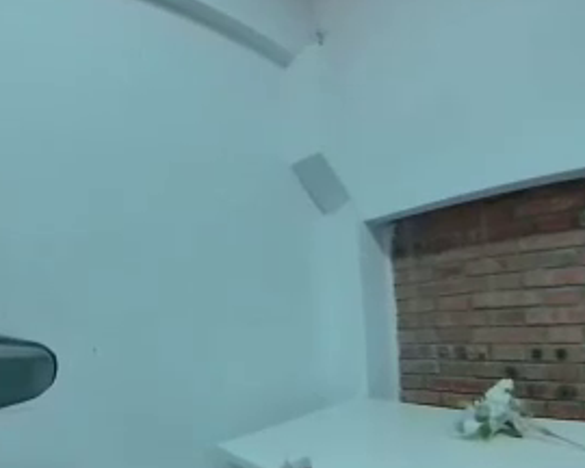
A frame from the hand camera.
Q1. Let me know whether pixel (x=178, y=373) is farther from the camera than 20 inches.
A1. yes

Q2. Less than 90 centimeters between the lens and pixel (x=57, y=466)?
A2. yes

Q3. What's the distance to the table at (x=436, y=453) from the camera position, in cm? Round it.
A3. 56 centimeters

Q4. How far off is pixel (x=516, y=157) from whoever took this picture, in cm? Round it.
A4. 85 centimeters

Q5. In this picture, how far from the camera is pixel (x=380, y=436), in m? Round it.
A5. 0.70 meters

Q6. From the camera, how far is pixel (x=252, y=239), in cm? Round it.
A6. 101 centimeters

